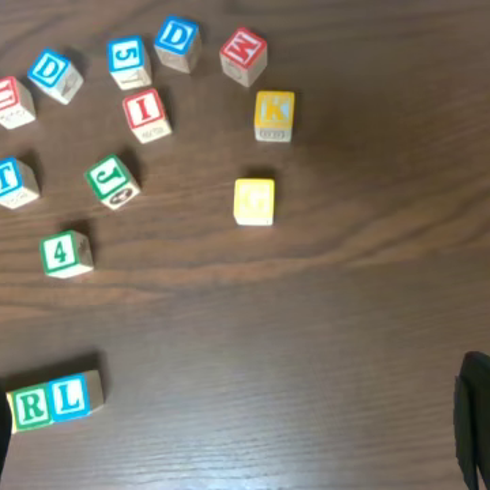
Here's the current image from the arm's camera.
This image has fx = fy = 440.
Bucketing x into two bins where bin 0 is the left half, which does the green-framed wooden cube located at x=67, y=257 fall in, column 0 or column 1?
column 0
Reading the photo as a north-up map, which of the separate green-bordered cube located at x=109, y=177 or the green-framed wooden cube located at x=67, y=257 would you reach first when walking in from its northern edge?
the separate green-bordered cube
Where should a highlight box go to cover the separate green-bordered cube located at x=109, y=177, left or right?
left
